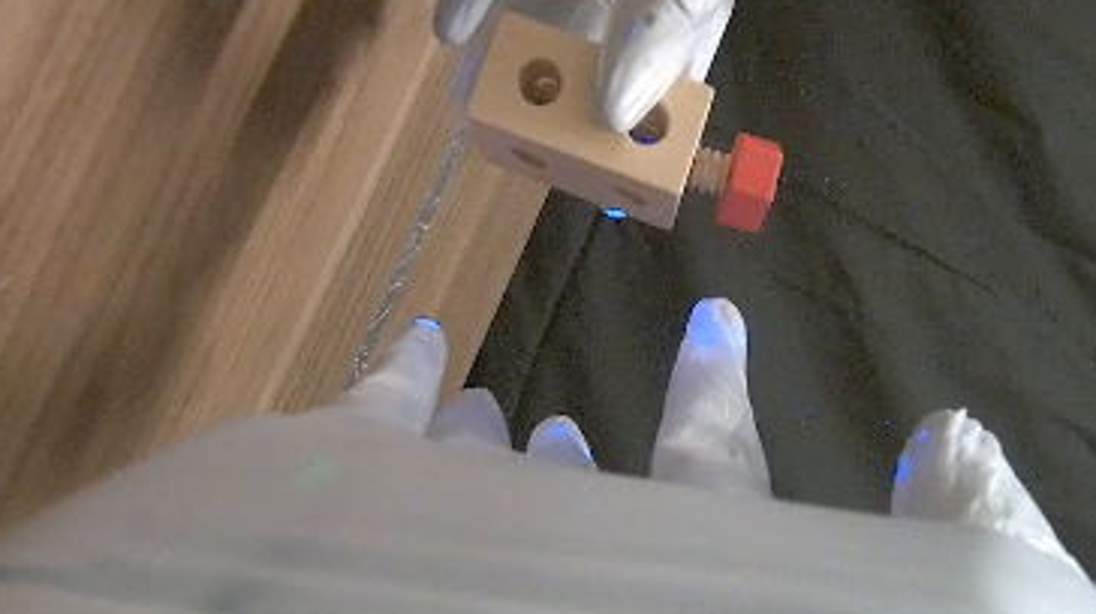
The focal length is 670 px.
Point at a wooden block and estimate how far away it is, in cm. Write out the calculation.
Position in the image: (543, 136)
Opposite edges: (479, 79), (690, 159)
Size in pixels = √((690 − 479)² + (159 − 79)²) = 226 px
Real size ≈ 6.0 cm
Depth = focal length × real size / size in pixels = 670 × 6.0 / 226 = 17.8 cm
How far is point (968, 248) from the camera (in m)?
0.706
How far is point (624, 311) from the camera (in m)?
0.673
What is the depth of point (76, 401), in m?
0.208
